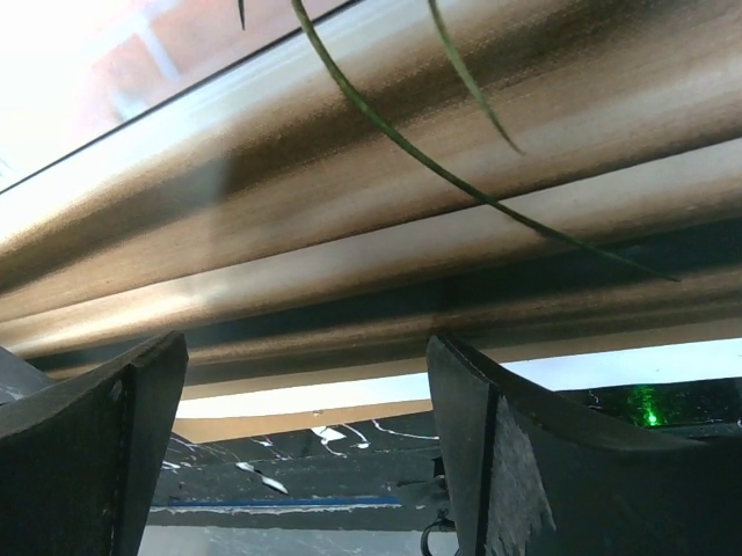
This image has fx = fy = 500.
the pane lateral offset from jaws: 6 centimetres to the left
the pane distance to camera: 11 centimetres
